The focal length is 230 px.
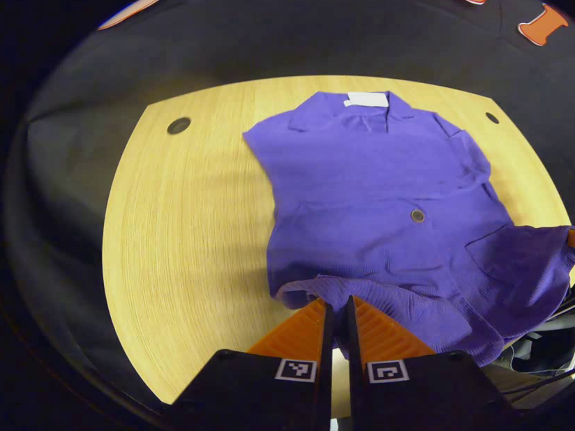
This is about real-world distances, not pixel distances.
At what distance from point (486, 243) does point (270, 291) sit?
0.35m

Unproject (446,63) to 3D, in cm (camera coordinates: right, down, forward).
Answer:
(37.5, -46.0, 33.1)

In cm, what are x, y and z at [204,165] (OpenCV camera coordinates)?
(-14.8, -9.6, 36.4)

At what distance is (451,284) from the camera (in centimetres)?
23.9

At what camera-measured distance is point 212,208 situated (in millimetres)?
329

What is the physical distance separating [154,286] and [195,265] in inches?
3.50

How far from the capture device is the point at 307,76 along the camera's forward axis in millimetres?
451

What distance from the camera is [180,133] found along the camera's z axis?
0.41 metres

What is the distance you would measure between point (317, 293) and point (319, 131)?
0.32 m

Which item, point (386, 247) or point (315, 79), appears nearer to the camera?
point (386, 247)

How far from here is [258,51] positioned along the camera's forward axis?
0.35 metres

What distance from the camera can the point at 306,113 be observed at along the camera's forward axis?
38.3cm

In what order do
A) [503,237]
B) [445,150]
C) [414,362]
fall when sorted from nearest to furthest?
[414,362] < [503,237] < [445,150]

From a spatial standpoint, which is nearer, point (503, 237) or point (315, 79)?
point (503, 237)

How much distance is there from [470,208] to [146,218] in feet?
1.82

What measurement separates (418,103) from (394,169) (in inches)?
10.78

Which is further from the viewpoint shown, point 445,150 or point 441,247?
point 445,150

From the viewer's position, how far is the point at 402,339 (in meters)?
0.08

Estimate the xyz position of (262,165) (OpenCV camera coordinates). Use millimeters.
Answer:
(-41, -88, 343)

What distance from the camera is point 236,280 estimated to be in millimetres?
284

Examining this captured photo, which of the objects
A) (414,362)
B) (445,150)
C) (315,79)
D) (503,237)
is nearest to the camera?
(414,362)

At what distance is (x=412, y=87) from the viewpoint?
0.43 metres

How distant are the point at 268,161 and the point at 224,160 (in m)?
0.08
